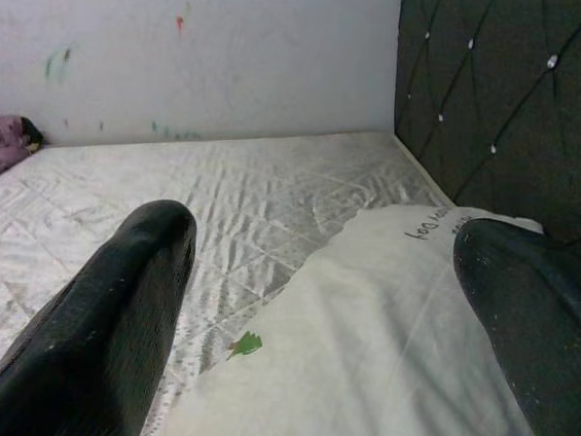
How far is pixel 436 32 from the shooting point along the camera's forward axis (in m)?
0.981

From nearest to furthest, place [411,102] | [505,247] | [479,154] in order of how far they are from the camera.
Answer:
1. [505,247]
2. [479,154]
3. [411,102]

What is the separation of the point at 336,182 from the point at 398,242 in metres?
0.578

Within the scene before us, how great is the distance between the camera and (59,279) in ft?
2.569

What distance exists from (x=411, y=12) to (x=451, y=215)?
803mm

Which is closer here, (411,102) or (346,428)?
(346,428)

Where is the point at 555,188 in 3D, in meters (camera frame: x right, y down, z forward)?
(0.378, -0.042, 0.585)

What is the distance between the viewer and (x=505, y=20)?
0.684 metres

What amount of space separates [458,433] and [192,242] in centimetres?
30.5

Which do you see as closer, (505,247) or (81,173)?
(505,247)

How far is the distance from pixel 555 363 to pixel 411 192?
991 mm

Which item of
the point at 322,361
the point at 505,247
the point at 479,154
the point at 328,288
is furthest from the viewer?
the point at 479,154

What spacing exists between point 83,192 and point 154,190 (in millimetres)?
188

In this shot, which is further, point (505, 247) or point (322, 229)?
point (322, 229)

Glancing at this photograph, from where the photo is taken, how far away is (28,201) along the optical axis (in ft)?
3.564

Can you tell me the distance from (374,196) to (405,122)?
37.9 cm

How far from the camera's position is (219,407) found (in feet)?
1.267

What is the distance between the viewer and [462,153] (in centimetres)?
88.7

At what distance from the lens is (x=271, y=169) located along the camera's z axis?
1199 millimetres

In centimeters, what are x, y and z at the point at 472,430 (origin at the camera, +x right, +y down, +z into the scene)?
(14.1, 16.5, 32.6)

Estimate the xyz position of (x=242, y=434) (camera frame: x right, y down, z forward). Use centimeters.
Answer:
(-4.0, 17.9, 35.4)

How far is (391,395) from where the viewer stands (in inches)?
13.42

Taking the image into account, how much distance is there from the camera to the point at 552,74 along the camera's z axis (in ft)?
1.880
